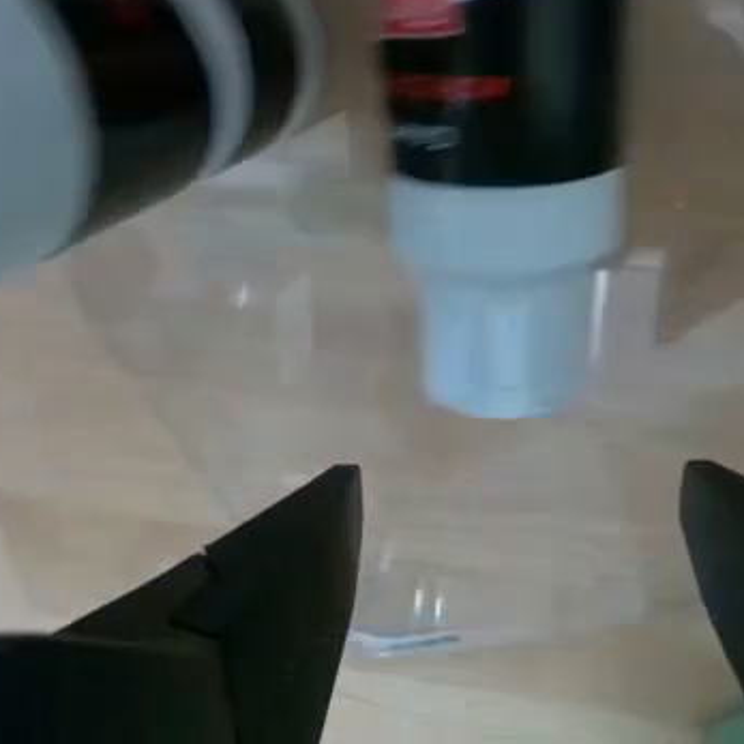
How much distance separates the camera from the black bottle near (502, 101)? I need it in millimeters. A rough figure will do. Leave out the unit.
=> 76
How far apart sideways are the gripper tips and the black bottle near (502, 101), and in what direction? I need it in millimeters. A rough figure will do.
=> left 5
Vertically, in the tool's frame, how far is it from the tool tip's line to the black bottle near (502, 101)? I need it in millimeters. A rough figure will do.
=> up 57
